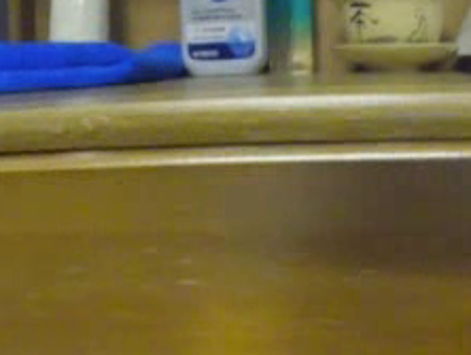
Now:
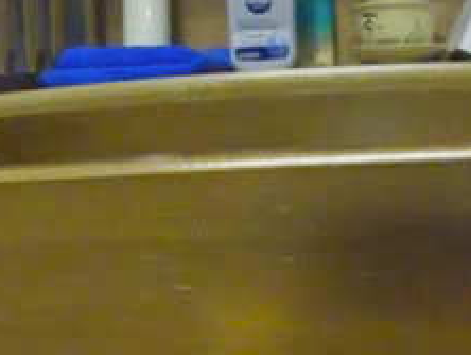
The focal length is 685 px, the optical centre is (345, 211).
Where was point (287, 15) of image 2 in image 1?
[255, 4]
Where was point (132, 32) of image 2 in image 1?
[60, 23]
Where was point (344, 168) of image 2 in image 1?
moved
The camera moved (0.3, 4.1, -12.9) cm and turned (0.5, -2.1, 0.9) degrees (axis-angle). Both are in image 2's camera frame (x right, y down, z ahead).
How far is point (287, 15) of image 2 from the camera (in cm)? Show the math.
Same point in image 1: (255, 4)
Lens distortion: too large to triangulate
Estimated depth ≈ 59.0 cm
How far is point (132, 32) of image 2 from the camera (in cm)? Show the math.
Same point in image 1: (60, 23)
Lens distortion: too large to triangulate
Estimated depth ≈ 58.6 cm
